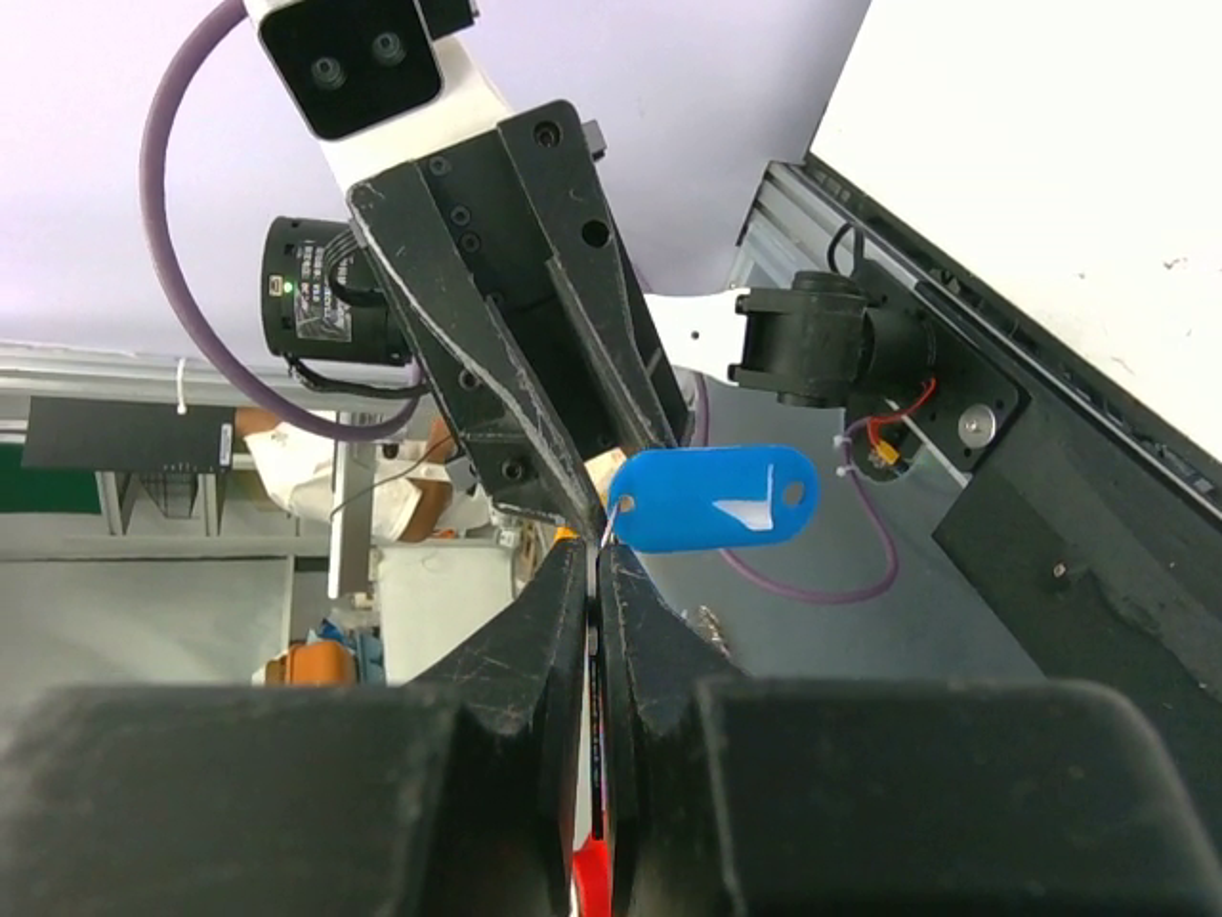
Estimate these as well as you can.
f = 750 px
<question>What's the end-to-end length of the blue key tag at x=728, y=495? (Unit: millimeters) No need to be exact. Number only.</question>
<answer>45</answer>
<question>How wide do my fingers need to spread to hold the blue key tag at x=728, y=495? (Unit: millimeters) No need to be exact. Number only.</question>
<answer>21</answer>
